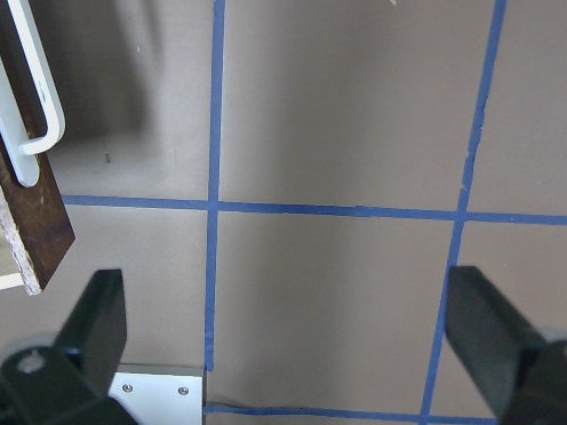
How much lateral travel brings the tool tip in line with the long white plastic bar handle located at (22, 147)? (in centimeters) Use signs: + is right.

-15.3

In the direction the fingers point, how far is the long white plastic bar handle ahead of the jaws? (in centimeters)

17.1

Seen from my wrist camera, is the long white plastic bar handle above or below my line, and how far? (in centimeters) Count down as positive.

-0.3

